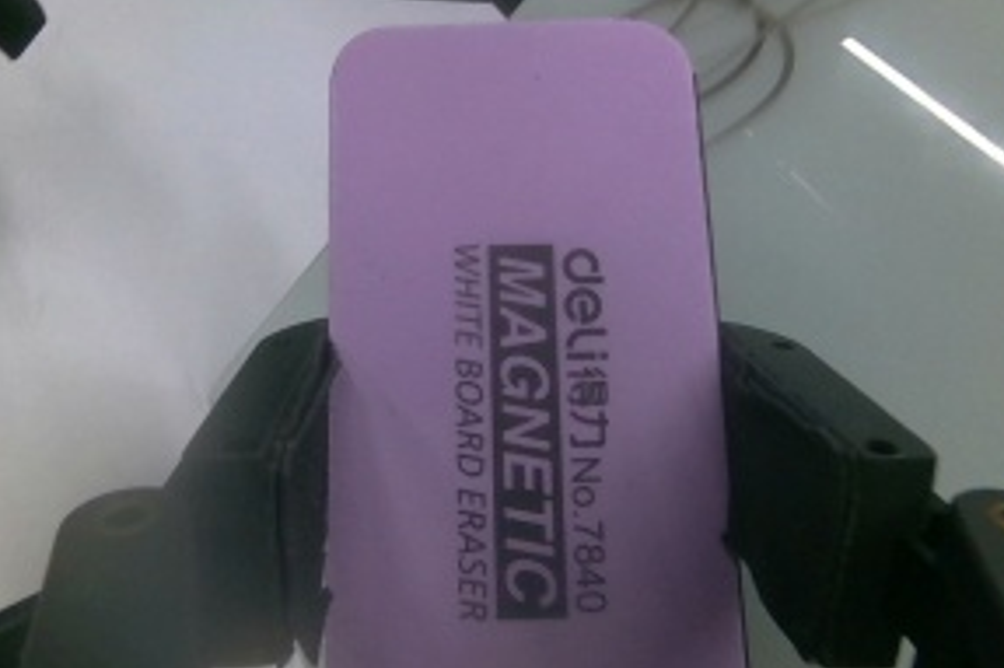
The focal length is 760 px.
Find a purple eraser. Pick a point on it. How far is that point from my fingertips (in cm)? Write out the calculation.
Where the fingertips would meet: pixel (513, 390), depth ~ 11.2 cm
Purple eraser: pixel (533, 627), depth ~ 7.9 cm
Forward = object depth - fingertip depth = 7.9 - 11.2 = -3.3 cm
Right of the fingertips ~ -0.1 cm
Down from the fingertips ~ 2.2 cm
Total distance = sqrt(forward**2 + right**2 + down**2) = sqrt((-3.3)**2 + (-0.1)**2 + 2.2**2) = 4.0 cm
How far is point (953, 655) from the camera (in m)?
0.061
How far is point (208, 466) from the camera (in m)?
0.066
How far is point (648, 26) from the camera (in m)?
0.091
